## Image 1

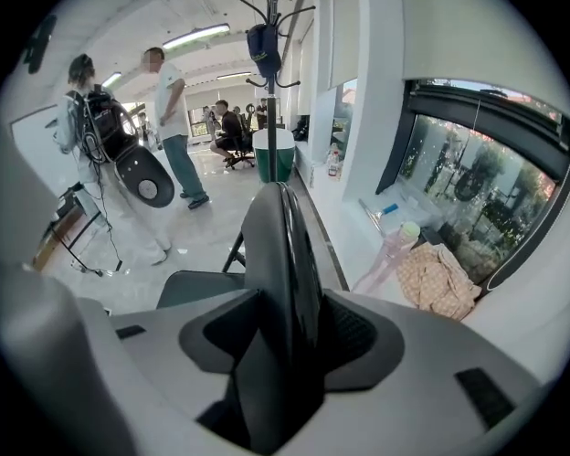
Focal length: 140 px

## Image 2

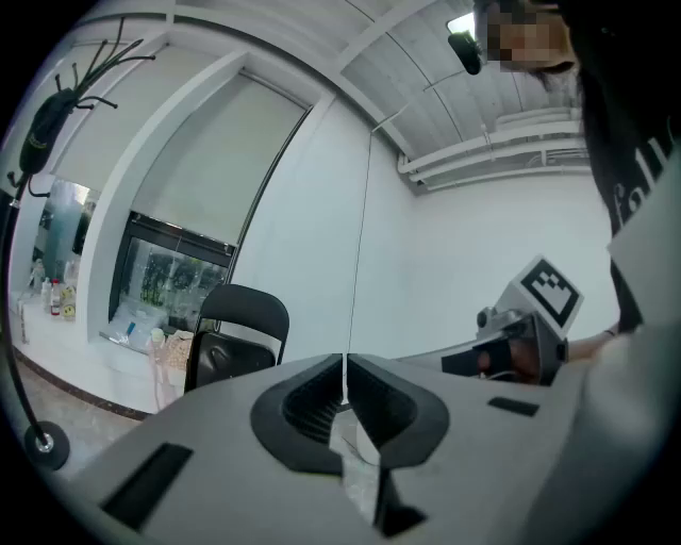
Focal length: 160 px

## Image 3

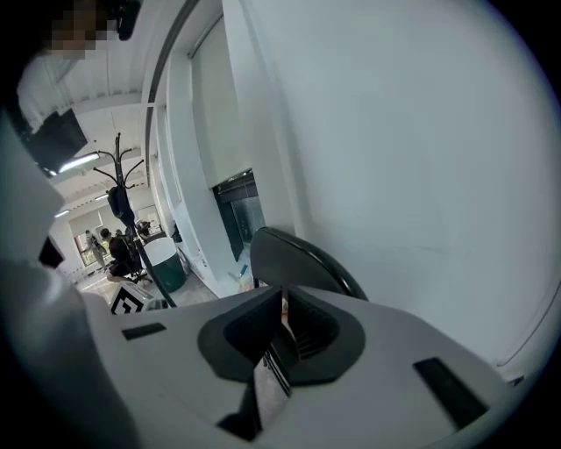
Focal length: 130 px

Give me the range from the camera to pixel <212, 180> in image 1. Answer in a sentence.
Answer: Pixel <212, 180> in image 1 appears at a camera distance of 207 centimeters.
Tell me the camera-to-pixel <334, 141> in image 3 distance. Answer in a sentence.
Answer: Along the camera's viewing axis, pixel <334, 141> in image 3 is 19 centimeters out.
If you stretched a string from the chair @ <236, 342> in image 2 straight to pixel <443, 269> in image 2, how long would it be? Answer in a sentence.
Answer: In the real scene, the chair @ <236, 342> in image 2 and pixel <443, 269> in image 2 are separated by 181 centimeters, point to point.
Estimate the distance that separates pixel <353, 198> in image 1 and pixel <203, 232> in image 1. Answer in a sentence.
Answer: A straight line from pixel <353, 198> in image 1 to pixel <203, 232> in image 1 would be 130 centimeters long.
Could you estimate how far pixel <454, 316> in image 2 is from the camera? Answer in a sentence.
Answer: From where the picture was taken, pixel <454, 316> in image 2 is about 134 centimeters away.
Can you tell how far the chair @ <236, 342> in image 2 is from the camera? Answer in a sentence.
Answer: From where the picture was taken, the chair @ <236, 342> in image 2 is about 64 centimeters away.
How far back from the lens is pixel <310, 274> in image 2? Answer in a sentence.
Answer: The camera is separated from pixel <310, 274> in image 2 by 101 centimeters.
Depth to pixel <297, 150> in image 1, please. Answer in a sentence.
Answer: From the lens, pixel <297, 150> in image 1 is about 204 centimeters away.
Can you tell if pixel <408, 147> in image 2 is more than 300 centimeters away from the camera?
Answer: no
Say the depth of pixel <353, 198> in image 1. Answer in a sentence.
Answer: In camera coordinates, pixel <353, 198> in image 1 has a depth of 81 centimeters.
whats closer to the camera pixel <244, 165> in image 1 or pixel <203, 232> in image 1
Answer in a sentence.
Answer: Between pixel <203, 232> in image 1 and pixel <244, 165> in image 1, the nearer to the camera turns out to be pixel <203, 232> in image 1.
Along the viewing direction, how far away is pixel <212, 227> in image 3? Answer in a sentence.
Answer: From where the picture was taken, pixel <212, 227> in image 3 is about 97 centimeters away.
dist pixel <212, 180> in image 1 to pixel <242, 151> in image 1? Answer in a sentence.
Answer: Measured point to point, pixel <212, 180> in image 1 and pixel <242, 151> in image 1 are 83 centimeters apart.
